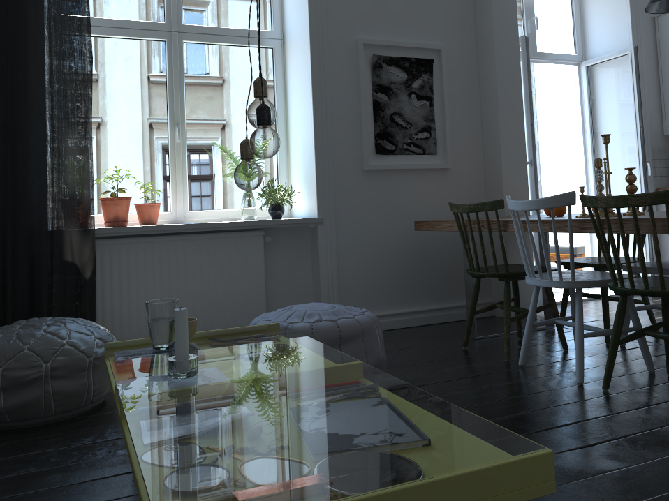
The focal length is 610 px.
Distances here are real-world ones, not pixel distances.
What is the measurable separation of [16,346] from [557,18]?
1491 centimetres

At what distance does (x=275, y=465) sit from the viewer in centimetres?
921

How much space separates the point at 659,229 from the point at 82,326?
241cm

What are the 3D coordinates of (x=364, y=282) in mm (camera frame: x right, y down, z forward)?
(201, 210, 4123)

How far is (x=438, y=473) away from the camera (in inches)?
341

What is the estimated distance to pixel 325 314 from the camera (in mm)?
2620

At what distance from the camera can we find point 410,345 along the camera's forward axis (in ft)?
12.1

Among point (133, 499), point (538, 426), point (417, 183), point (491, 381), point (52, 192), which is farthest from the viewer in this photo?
point (417, 183)

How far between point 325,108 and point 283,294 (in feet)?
4.07

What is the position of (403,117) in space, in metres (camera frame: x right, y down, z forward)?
(0.48, -0.92, 4.20)

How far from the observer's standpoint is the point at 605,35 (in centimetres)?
525

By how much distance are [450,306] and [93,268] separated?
7.74 feet

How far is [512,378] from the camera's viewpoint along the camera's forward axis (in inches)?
114

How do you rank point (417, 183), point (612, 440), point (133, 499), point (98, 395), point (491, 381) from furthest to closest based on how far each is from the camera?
point (417, 183), point (491, 381), point (98, 395), point (612, 440), point (133, 499)

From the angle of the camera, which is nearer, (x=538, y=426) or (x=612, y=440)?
(x=612, y=440)

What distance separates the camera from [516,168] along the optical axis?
4.34 meters

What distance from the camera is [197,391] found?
852cm

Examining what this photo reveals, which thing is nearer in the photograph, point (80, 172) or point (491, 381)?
point (491, 381)

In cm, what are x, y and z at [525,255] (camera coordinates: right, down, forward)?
(92, 2, 300)

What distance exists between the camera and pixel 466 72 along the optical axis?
4.39m

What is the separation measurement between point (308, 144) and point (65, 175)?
1505 millimetres

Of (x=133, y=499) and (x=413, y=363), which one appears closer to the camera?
(x=133, y=499)

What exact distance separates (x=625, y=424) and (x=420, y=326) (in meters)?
2.04
